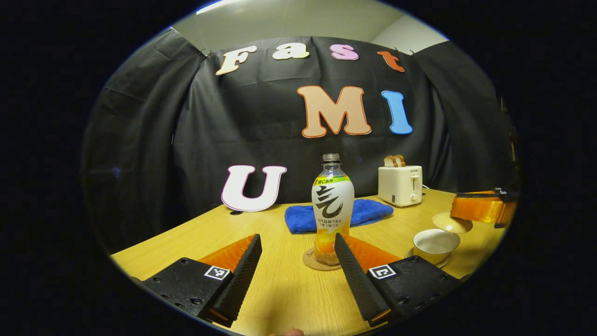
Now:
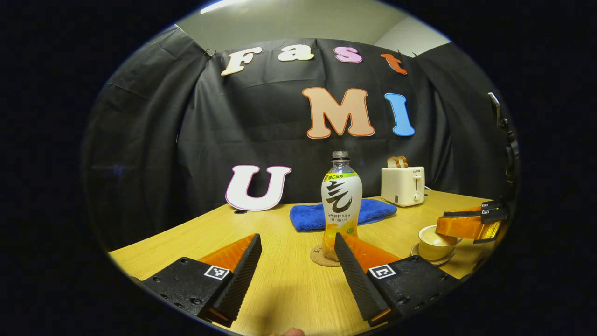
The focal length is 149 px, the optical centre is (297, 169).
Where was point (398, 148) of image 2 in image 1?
[395, 146]
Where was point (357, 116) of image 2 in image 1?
[353, 115]
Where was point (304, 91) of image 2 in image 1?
[299, 90]
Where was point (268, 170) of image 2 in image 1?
[264, 170]
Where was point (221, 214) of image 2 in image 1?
[218, 215]
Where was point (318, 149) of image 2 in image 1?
[314, 148]
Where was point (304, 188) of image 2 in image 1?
[300, 188]
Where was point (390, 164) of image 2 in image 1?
[387, 163]
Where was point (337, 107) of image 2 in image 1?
[333, 105]
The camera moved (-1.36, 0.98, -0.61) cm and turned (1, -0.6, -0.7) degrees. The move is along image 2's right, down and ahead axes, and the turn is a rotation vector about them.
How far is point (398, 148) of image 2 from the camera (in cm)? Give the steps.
Same point in image 1: (395, 146)
Lens distortion: too large to triangulate
Estimated depth ~ 66.1 cm
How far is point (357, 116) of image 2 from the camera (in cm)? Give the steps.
Same point in image 1: (353, 115)
Lens distortion: too large to triangulate
Estimated depth ~ 69.6 cm
